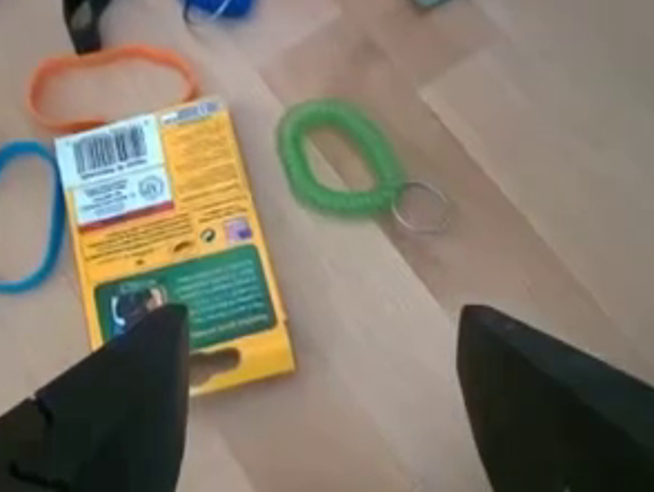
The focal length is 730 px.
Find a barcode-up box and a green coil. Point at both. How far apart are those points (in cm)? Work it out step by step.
Barcode-up box: pixel (167, 237), depth ≈ 27.2 cm
Green coil: pixel (325, 114), depth ≈ 29.4 cm
Offset across the image ≈ 7.8 cm
Depth offset = 29.4 - 27.2 = 2.2 cm
Total distance = √(offset across the image² + depth offset²) = √(7.8² + 2.2²) = 8.1 cm
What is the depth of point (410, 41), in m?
0.306
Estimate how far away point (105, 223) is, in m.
0.276
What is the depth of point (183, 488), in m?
0.253
